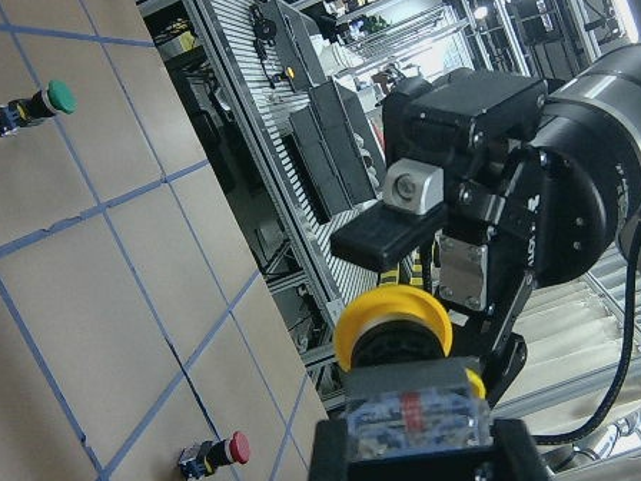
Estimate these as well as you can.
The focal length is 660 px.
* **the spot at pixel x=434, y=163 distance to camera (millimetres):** 224
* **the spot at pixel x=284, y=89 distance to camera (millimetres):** 2384
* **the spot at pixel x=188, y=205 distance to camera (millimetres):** 1148
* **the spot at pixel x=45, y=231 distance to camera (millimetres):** 740
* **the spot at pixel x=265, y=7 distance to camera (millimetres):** 2419
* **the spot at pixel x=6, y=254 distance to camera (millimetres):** 668
